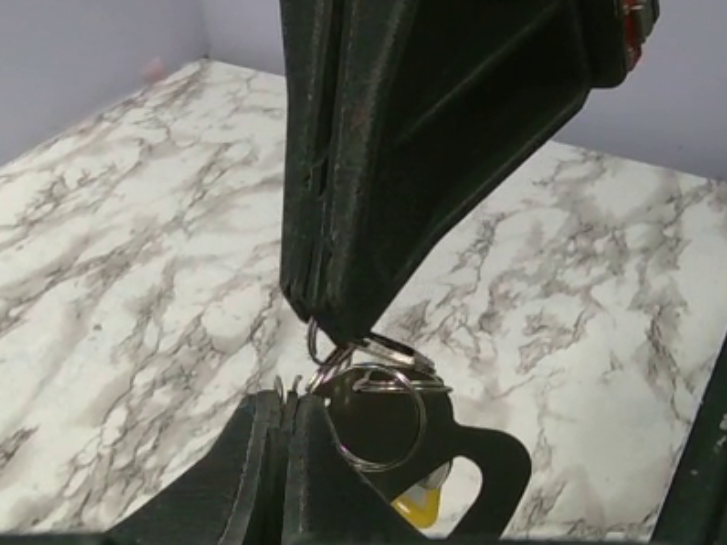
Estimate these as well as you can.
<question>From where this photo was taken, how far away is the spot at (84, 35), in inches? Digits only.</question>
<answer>32</answer>
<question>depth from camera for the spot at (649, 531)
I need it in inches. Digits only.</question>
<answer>16</answer>
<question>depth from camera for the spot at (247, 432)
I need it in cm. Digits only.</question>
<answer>12</answer>
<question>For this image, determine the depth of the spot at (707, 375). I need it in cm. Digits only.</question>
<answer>51</answer>
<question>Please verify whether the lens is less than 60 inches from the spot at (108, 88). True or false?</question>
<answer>true</answer>
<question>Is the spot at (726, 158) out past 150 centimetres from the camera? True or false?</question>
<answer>false</answer>
